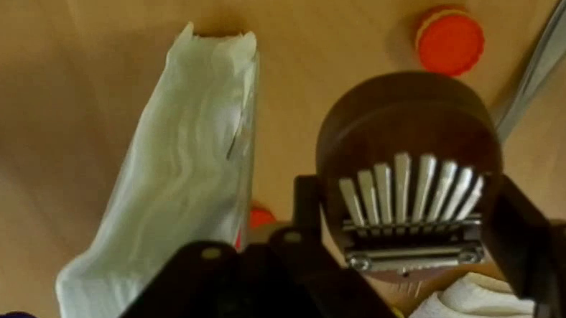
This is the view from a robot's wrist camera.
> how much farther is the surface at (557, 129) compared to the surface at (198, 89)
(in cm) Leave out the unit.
8.3
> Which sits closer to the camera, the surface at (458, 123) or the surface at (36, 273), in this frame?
surface at (458, 123)
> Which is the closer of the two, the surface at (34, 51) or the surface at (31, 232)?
surface at (34, 51)
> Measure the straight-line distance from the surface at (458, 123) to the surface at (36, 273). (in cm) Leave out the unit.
29.3
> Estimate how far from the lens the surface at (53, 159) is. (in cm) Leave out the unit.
28.7
